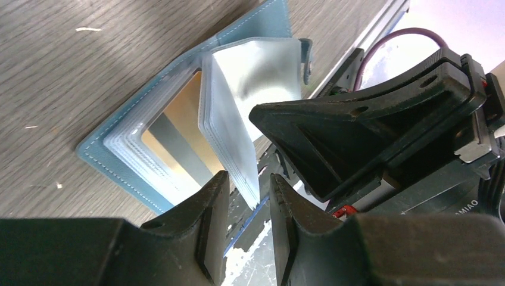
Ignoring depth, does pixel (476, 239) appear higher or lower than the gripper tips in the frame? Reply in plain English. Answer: Pixel (476, 239) is lower in the frame.
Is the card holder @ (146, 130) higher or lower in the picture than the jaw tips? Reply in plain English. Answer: The card holder @ (146, 130) is higher in the picture.
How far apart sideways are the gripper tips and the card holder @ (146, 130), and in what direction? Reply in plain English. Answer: I need to move sideways to line up with the card holder @ (146, 130), and the move is 2.1 inches to the left.
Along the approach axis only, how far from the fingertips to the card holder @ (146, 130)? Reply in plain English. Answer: The along-axis distance from the fingertips to the card holder @ (146, 130) works out to 0.4 inches.
